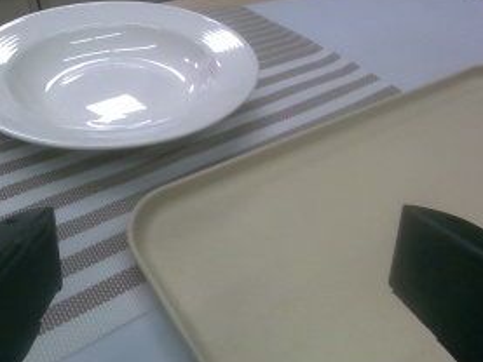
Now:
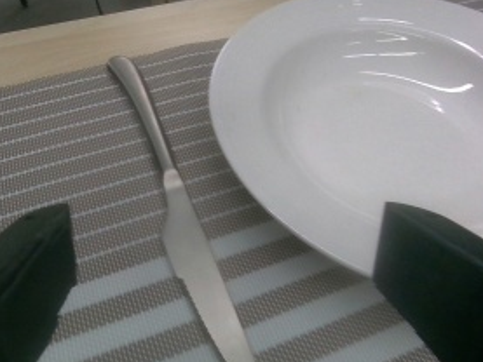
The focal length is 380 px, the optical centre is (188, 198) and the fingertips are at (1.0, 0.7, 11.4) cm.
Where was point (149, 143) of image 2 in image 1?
out of view
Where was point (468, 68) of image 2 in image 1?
[150, 36]
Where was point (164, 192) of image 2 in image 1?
out of view
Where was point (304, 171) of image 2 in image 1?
[46, 110]
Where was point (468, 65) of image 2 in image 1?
[149, 34]
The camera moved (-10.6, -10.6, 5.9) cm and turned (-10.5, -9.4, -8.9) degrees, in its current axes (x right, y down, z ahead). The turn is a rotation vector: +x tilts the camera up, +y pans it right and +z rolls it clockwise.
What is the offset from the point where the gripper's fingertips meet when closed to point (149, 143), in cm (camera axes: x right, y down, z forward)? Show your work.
Same point in image 1: out of view, so can't triangulate
Estimated depth ≈ 22.4 cm
Right of the camera = (x - centre x) * depth / focal length = (149 - 188) * 22.4 / 380 = -2.3 cm
Down from the camera = (y - centre y) * depth / focal length = (143 - 198) * 22.4 / 380 = -3.2 cm
Offset = (right, down, depth) - fingertips = (-2.3, -3.2, 22.4) - (1.0, 0.7, 11.4) = (-3.3, -3.9, 11.0) cm
Is that point where the fingertips would close? no
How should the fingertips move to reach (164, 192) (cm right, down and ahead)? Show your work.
Same point in image 1: out of view, so can't triangulate
Estimated depth ≈ 20.5 cm
Right of the camera = (x - centre x) * depth / focal length = (164 - 188) * 20.5 / 380 = -1.3 cm
Down from the camera = (y - centre y) * depth / focal length = (192 - 198) * 20.5 / 380 = -0.3 cm
Offset = (right, down, depth) - fingertips = (-1.3, -0.3, 20.5) - (1.0, 0.7, 11.4) = (-2.3, -1.0, 9.1) cm
Is that point where the fingertips would close? no
